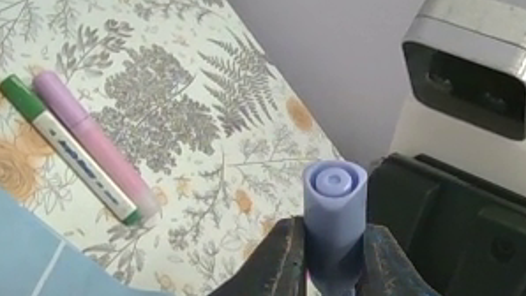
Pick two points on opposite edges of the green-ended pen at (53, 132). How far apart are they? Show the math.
Actual size ≈ 12.4 cm
Opposite edges: (4, 79), (138, 222)
Apparent size = sqrt((138 - 4)^2 + (222 - 79)^2) = 196 px
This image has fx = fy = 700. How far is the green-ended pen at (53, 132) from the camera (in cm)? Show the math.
Distance from the camera = focal length * actual size / apparent size = 700 * 12.4 / 196 = 44.3 cm
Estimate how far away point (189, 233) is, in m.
0.510
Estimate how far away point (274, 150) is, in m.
0.659
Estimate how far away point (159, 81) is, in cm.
56.8
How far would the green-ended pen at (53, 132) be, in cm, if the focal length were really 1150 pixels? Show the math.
Distance from the camera = focal length * actual size / apparent size = 1150 * 12.4 / 196 = 72.8 cm
